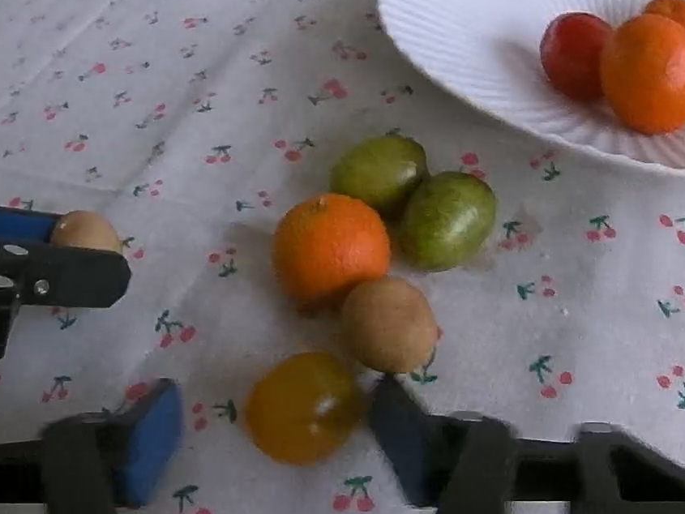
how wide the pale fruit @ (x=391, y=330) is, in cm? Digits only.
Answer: 2.5
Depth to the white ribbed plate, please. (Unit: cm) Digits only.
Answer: 25.1
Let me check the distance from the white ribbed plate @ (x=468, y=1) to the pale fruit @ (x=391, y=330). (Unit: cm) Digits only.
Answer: 17.3
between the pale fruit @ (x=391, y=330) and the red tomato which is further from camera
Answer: red tomato
